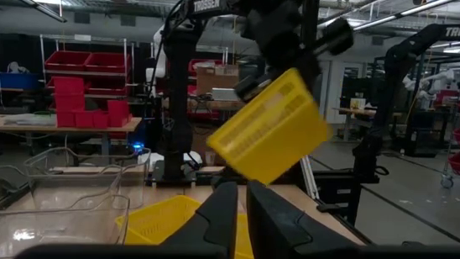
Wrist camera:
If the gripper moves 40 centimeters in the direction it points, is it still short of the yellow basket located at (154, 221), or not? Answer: No.
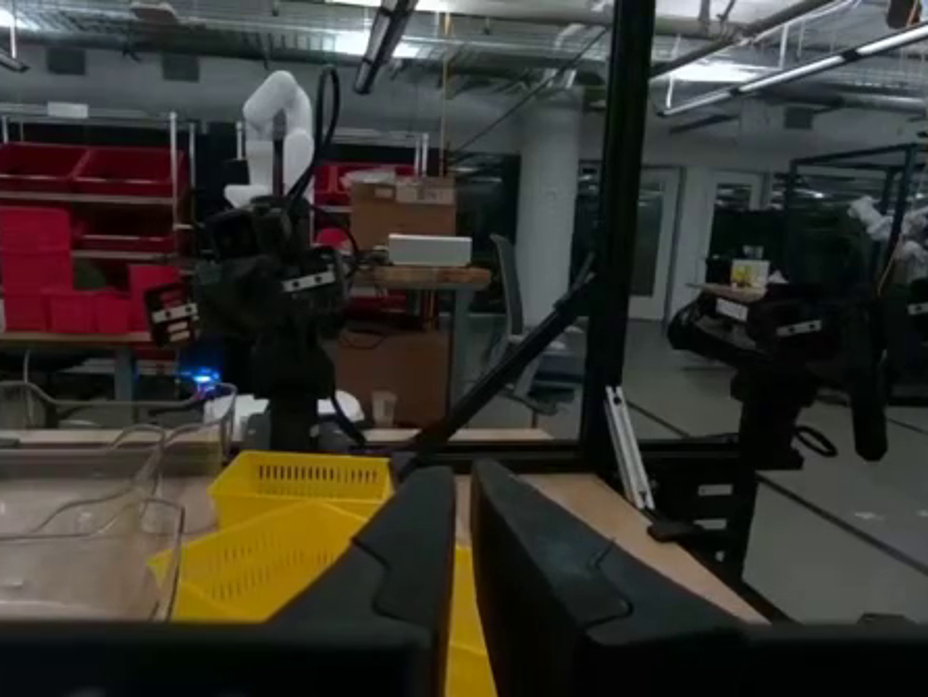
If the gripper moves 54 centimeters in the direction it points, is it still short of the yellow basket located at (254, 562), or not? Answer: No.
